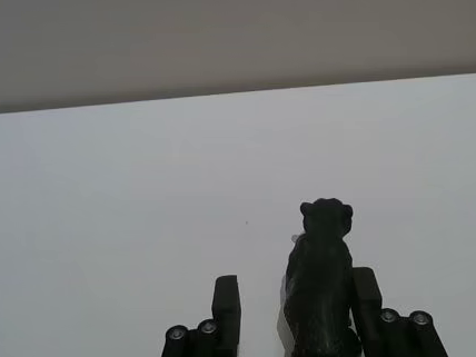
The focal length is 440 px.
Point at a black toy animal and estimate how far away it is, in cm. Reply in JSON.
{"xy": [318, 278], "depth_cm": 15.9}
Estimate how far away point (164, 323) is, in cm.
18.6
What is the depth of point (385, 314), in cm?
15.1
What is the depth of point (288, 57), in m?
0.257
